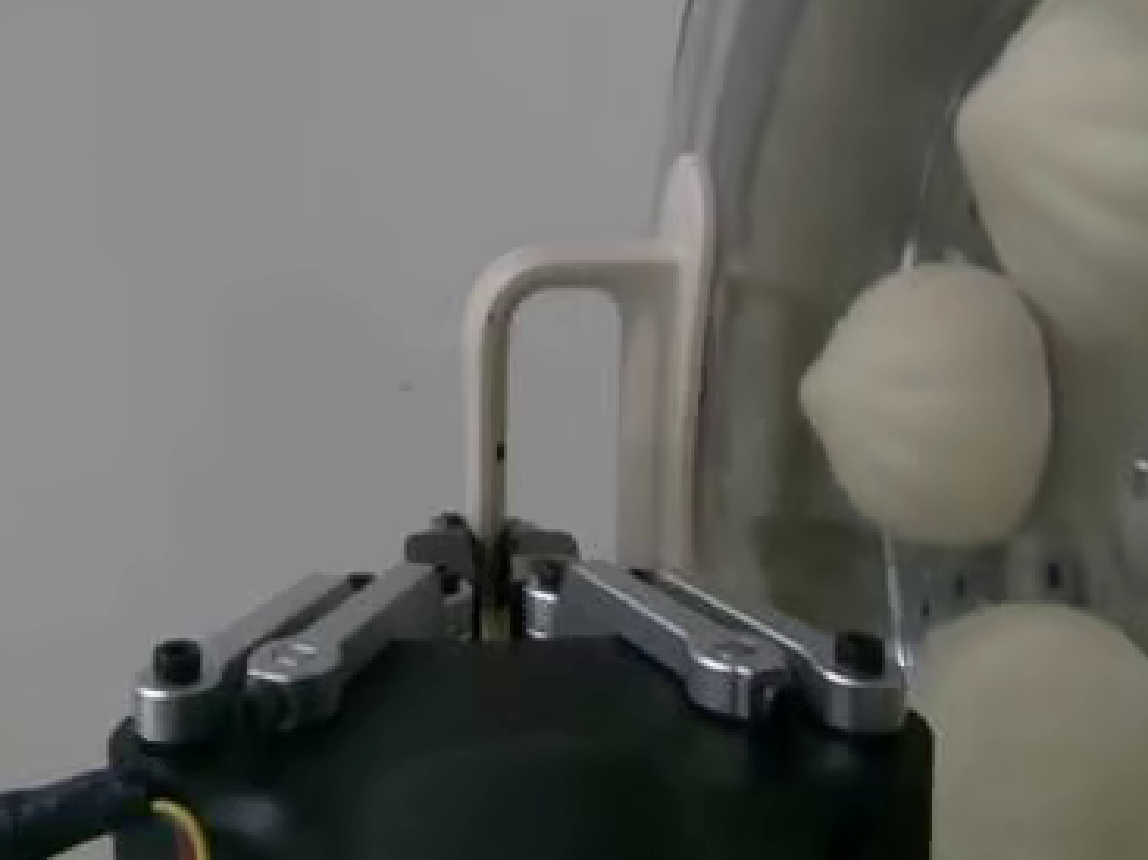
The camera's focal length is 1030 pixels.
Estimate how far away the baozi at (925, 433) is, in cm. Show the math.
Actual size ≈ 7.3 cm
Endpoints: (925, 267), (925, 542)
Size in pixels = 542 - 267 = 275 px
Depth = focal length · actual size / size in pixels = 1030 · 7.3 / 275 = 27.3 cm
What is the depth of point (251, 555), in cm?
56.2
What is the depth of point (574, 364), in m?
0.542
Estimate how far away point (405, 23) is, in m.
0.511
